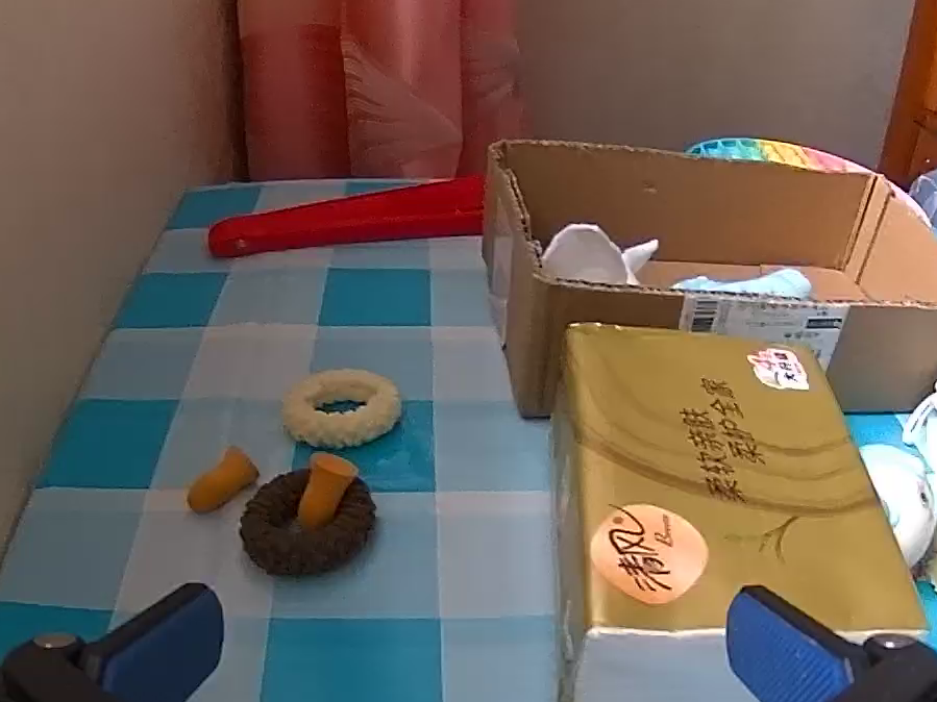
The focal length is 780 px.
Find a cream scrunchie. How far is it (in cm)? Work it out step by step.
Pixel: (381, 406)
Edges: (282, 408), (400, 408)
Span in the image = 400 - 282 = 118 px
Physical span ≈ 4.7 cm
Depth = focal length × physical span / span in the image = 780 × 4.7 / 118 = 31.1 cm
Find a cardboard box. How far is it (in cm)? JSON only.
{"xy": [891, 317], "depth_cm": 29.6}
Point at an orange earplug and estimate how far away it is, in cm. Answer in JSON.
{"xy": [231, 472], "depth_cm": 27.5}
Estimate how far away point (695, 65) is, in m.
1.105
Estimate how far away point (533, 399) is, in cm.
31.7
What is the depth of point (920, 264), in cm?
35.8
